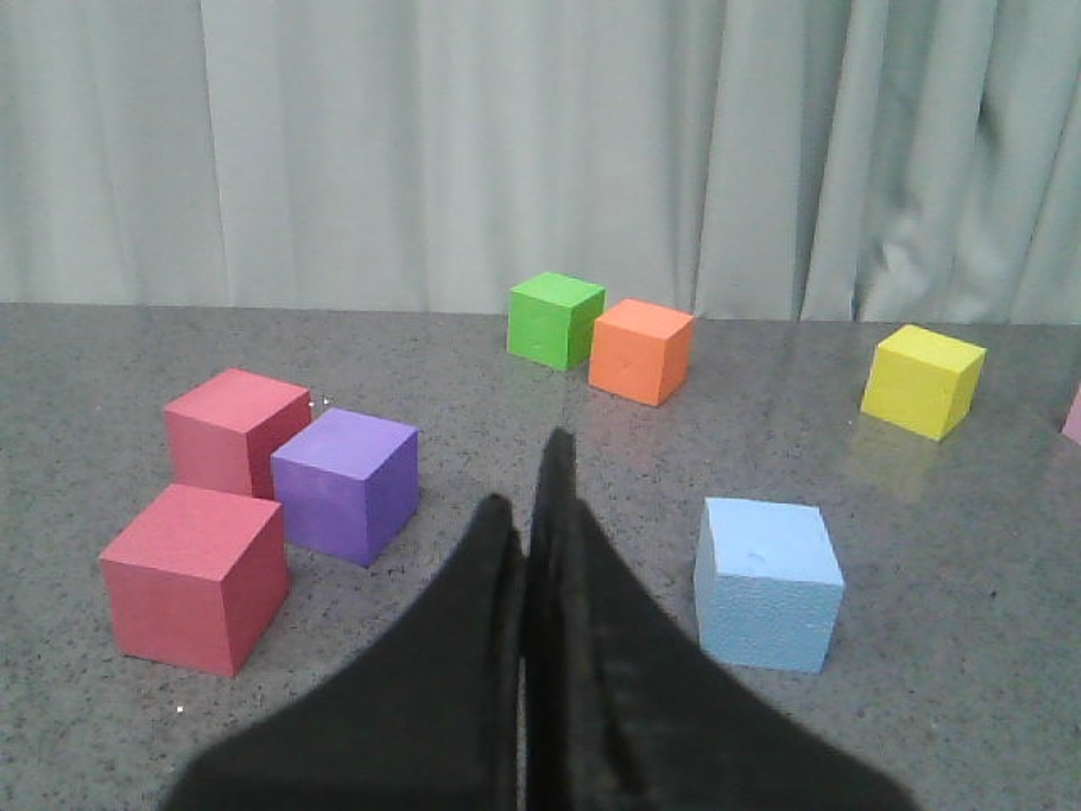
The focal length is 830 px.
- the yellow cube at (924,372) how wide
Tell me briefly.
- Approximately 79 mm.
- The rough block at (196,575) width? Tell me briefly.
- Somewhere near 92 mm.
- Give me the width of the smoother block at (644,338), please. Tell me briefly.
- Somewhere near 81 mm.
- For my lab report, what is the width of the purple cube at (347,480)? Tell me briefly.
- Something like 90 mm.
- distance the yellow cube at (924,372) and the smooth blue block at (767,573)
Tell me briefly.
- ~300 mm
